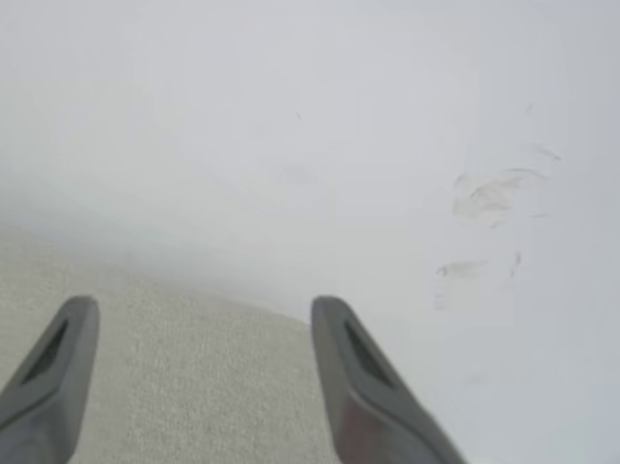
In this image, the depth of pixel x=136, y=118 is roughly 50.3 cm.
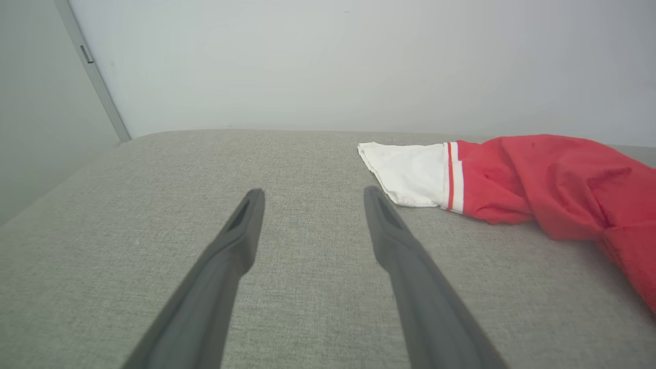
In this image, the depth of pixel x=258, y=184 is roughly 27.7 cm.
